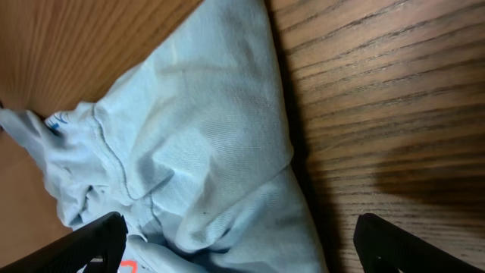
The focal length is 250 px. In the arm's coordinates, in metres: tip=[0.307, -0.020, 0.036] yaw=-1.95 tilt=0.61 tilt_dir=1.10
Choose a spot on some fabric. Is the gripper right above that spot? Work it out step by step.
Fabric: at (169, 154)
Where the gripper would land: (266, 198)
Error right in the image ≈ -0.063 m
Error up in the image ≈ 0.005 m
Image right, in the arm's axes = (cos(yaw), sin(yaw)) = (cos(-1.95), sin(-1.95)) = (-0.370, -0.929)
Image up, in the arm's axes = (-sin(yaw), cos(yaw)) = (0.929, -0.370)
Move = error right * image right + error up * image up = -0.063 * (-0.370, -0.929) + 0.005 * (0.929, -0.370) = (0.028, 0.057) m
New position = tip + move = (0.307, -0.020) + (0.028, 0.057) = (0.335, 0.037) m
Length of the move = sqrt(0.028^2 + 0.057^2) = 0.064 m
Lined up (within 0.02 m)? 0.064 >= 0.02, so no
